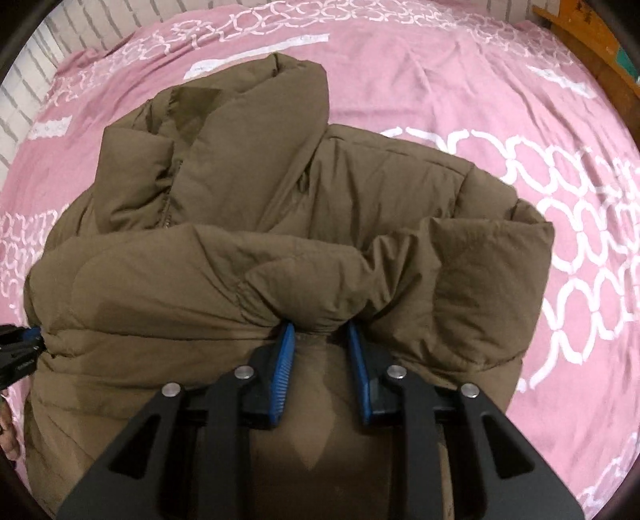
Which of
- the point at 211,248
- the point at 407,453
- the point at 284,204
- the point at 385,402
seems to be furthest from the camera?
the point at 284,204

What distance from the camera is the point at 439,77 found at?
197 millimetres

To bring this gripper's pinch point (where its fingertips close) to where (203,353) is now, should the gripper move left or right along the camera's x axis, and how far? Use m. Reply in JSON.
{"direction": "left", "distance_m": 0.058}

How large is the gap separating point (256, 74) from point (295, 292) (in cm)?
17.0

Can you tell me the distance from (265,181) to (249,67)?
0.12 meters

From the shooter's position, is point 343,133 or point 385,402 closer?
point 385,402

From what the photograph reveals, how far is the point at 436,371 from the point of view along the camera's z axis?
84 millimetres

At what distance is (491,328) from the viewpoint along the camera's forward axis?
0.246 ft

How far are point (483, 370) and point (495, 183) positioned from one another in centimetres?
11.0

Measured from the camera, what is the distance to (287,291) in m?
0.10

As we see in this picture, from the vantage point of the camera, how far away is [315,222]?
128 mm

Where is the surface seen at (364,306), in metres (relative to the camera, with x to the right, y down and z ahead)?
(0.019, 0.018, 0.103)

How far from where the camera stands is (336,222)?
0.13 meters

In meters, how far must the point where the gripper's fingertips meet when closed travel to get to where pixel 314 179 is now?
0.08

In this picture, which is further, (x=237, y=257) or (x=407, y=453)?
(x=237, y=257)

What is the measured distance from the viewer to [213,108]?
14.8 cm

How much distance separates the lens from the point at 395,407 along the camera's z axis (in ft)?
0.21

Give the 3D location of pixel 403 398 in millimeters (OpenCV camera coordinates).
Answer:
(25, 40, 63)

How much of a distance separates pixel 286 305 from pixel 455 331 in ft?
0.23

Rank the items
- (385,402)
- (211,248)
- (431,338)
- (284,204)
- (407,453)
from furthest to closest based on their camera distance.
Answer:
(284,204) → (211,248) → (431,338) → (385,402) → (407,453)

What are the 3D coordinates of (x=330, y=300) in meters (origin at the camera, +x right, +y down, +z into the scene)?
(0.004, 0.015, 0.100)

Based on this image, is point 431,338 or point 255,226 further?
point 255,226

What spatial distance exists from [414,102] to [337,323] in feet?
0.69

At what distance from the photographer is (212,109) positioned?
5.82 inches

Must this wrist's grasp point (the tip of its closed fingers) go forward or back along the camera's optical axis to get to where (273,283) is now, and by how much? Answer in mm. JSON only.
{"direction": "back", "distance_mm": 25}

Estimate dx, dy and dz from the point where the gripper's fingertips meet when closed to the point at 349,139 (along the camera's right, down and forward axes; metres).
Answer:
(0.016, -0.111, 0.005)

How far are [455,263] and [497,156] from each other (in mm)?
146
